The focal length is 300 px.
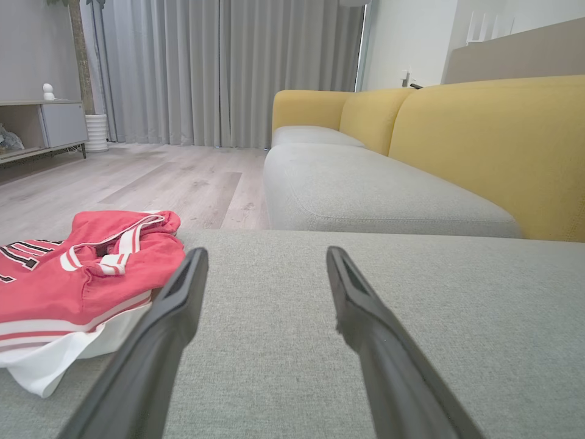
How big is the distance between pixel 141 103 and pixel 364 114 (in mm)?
2663

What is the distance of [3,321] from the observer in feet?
0.610

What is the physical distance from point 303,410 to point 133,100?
13.115 ft

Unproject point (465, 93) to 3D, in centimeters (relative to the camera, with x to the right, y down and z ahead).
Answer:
(62.2, -45.3, 113.3)

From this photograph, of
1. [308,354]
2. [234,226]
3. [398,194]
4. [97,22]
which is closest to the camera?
[308,354]

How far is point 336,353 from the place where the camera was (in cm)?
23.4

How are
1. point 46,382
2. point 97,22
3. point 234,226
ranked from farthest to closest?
point 97,22, point 234,226, point 46,382

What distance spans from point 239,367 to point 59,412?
120 mm

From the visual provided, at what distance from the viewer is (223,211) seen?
61.98 inches

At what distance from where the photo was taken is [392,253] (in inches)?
16.08

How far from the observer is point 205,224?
1.408m

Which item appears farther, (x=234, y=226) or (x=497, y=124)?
(x=234, y=226)

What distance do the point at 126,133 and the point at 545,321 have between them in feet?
13.344

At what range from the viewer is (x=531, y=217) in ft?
2.560

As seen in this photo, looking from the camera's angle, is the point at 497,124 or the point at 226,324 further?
the point at 497,124

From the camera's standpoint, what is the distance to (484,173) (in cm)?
96.4

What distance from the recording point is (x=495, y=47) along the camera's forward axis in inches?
55.85

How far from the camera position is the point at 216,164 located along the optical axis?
2.684 m

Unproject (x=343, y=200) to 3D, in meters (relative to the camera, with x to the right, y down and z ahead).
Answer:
(0.121, -0.045, 0.729)

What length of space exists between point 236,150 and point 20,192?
2.190 meters

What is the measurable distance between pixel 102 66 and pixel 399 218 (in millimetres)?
3891

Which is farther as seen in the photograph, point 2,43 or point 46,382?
point 2,43

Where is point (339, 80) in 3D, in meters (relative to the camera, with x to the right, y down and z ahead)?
(0.527, -1.590, 3.531)
